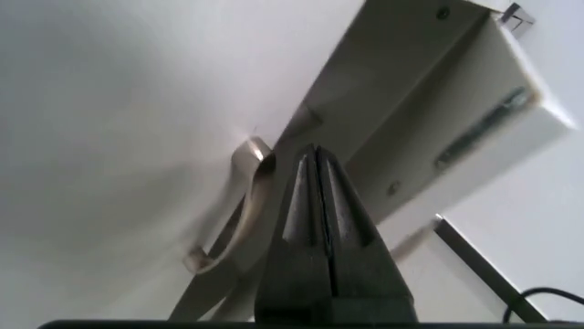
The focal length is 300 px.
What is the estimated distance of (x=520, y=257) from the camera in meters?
0.94

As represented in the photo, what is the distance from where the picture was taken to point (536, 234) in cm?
90.2

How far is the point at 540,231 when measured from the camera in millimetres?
896

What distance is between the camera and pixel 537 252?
0.92 metres

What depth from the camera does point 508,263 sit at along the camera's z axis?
0.95m
